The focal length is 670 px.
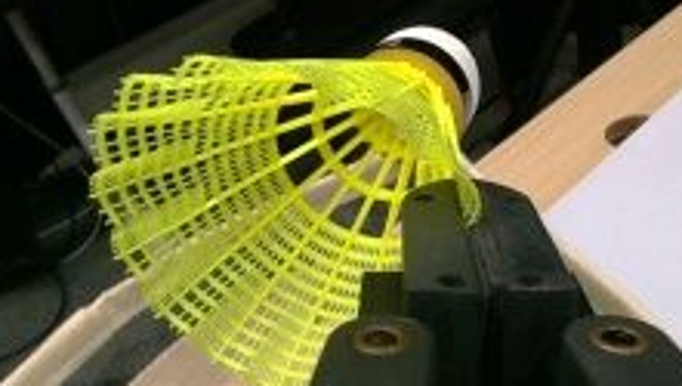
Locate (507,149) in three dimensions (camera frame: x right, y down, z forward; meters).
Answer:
(0.138, -0.035, 0.544)

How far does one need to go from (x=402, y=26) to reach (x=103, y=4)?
2.448 feet

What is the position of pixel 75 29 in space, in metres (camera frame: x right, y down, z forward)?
(-0.570, -0.352, 1.556)

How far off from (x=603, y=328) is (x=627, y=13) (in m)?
1.643

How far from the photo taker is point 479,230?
104 millimetres

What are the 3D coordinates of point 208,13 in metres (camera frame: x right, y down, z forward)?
(-0.296, -0.406, 1.607)

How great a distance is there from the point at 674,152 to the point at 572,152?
8.2 centimetres

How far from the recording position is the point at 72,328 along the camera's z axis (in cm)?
19.3

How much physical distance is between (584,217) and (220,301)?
0.328 m

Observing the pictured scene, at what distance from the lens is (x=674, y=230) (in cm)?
40.3

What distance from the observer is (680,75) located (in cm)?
55.9

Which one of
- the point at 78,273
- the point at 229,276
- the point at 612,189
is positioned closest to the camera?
the point at 229,276

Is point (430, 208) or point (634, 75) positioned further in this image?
point (634, 75)

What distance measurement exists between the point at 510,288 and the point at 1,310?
5.781 feet

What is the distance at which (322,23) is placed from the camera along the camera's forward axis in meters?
1.306

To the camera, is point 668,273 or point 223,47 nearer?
point 668,273

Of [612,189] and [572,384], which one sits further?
[612,189]

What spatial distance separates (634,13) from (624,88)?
107.8cm

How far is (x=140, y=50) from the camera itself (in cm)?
153.5

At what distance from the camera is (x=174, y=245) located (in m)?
0.162

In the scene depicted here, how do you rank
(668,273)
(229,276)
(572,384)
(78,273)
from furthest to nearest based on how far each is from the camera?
(78,273), (668,273), (229,276), (572,384)

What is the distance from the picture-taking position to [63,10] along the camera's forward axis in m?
1.531

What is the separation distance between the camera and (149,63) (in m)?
1.559
